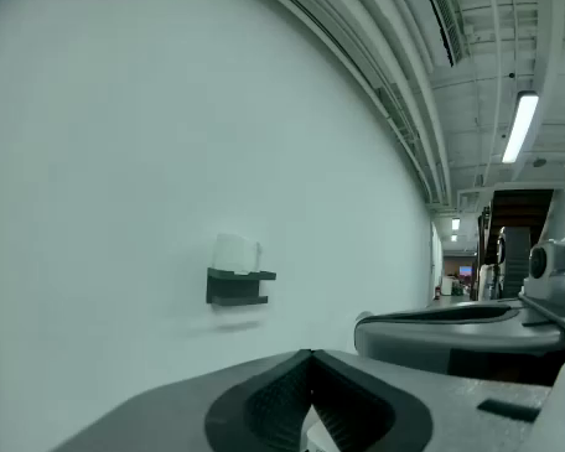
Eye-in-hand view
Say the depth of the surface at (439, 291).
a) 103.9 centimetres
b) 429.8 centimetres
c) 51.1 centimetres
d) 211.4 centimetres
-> b
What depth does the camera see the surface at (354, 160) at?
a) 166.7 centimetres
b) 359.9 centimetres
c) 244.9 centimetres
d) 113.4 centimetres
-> d
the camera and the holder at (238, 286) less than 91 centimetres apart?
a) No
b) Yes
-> b
